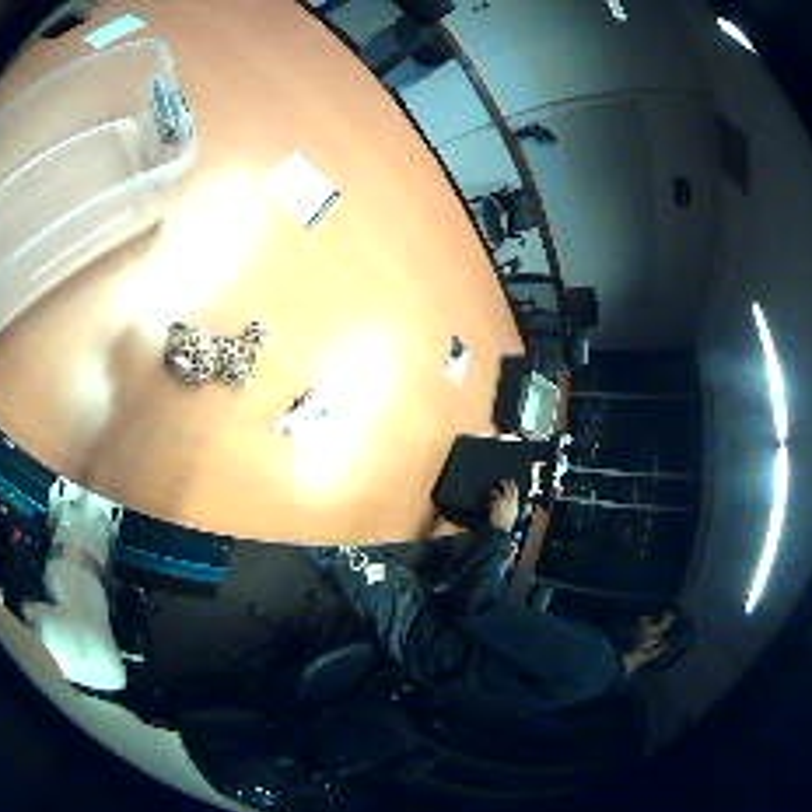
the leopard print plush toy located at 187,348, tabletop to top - 7.6cm
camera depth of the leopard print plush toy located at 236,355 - 37.4cm
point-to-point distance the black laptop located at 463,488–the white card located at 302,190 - 101.3cm
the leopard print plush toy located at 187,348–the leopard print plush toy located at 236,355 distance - 7.7cm
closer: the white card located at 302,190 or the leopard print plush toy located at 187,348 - The leopard print plush toy
